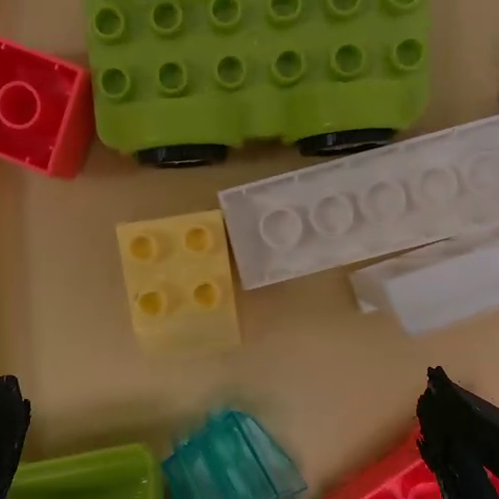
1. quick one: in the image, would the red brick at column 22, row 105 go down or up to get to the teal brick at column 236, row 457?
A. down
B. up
A.
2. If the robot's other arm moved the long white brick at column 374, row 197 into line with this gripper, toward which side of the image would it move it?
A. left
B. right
A.
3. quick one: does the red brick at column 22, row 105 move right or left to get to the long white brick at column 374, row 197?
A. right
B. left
A.
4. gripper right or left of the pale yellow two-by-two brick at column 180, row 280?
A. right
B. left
A.
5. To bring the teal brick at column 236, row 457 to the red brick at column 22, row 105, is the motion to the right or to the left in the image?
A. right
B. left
B.
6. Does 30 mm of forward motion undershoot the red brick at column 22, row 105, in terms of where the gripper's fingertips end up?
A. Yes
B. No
A.
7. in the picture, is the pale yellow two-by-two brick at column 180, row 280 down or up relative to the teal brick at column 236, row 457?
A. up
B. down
A.
